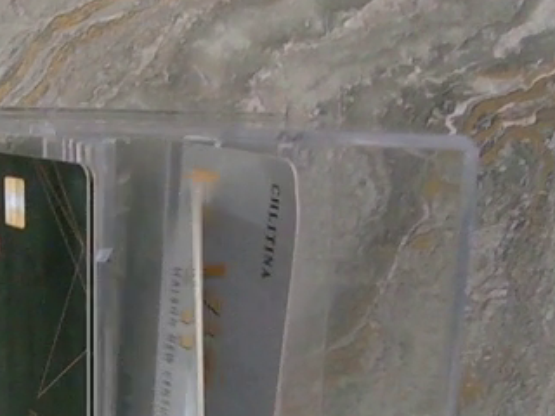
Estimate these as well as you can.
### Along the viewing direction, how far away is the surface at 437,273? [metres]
0.198

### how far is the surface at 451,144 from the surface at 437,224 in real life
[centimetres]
2.2

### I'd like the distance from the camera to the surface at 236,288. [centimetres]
13.2

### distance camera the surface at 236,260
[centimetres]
13.1

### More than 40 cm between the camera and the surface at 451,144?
Nope

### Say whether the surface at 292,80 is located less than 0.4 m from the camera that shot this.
Yep

